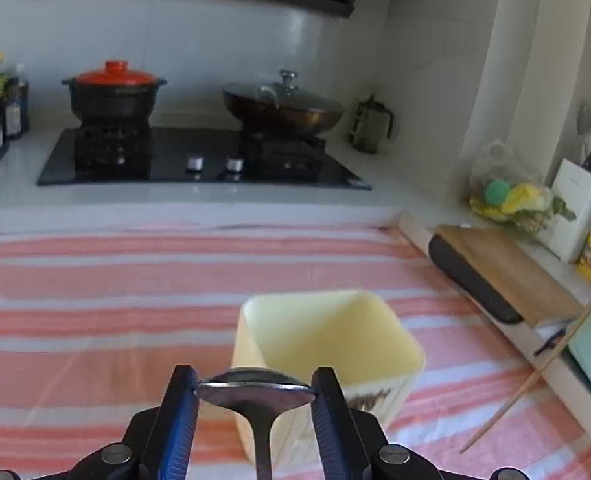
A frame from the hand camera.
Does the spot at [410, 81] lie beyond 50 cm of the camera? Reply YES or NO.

YES

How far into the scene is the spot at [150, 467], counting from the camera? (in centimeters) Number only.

6.7

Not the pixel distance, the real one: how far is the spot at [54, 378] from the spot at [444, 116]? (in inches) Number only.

43.3

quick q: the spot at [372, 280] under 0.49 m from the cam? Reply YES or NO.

NO

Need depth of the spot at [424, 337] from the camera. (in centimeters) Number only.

58.6

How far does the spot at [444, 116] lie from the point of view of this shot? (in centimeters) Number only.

105.2

